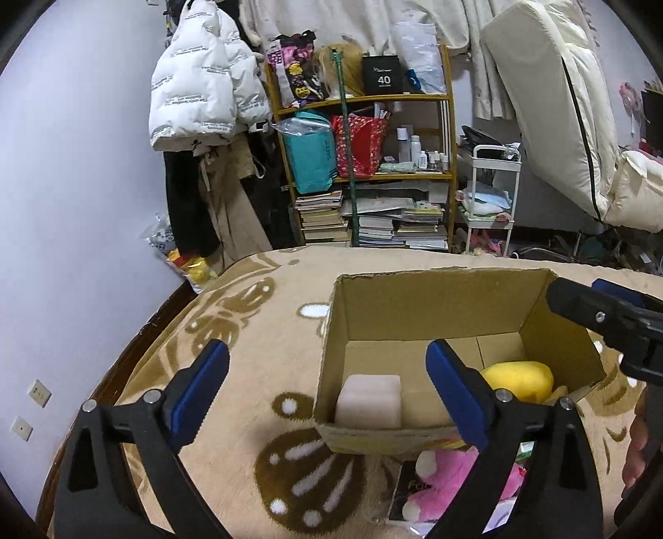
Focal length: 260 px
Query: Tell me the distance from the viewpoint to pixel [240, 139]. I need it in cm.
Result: 93.1 cm
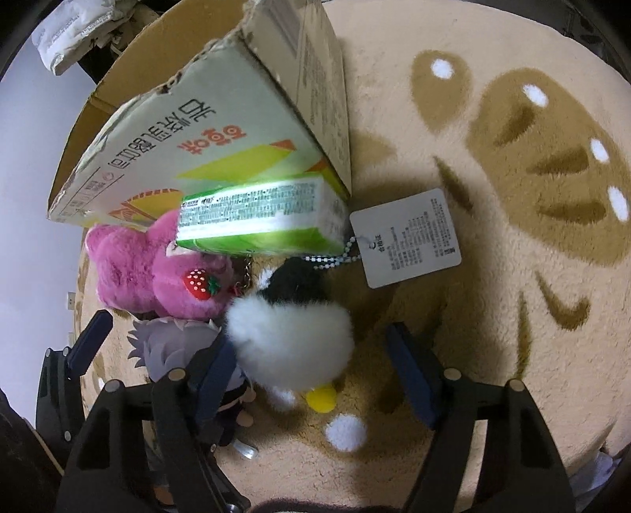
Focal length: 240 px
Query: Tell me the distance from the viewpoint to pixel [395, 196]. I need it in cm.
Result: 12.3 cm
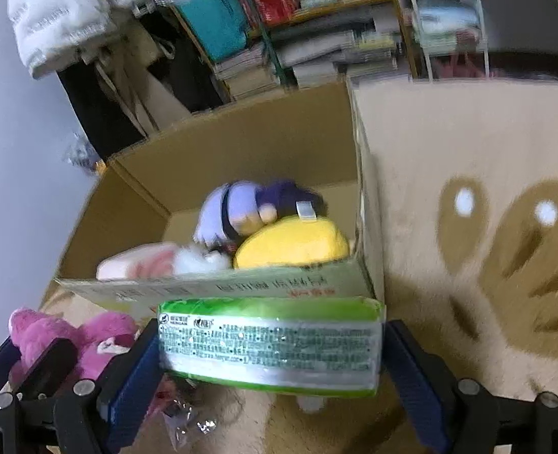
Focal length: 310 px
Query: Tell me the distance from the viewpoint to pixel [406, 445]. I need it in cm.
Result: 15.1 cm
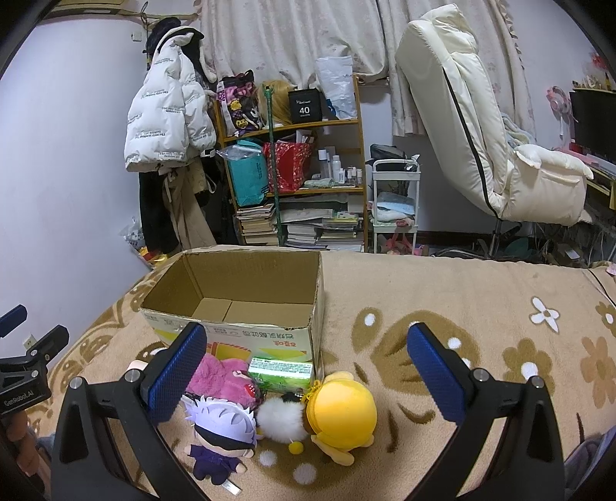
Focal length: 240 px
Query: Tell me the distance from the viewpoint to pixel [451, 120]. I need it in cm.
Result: 55.5 cm
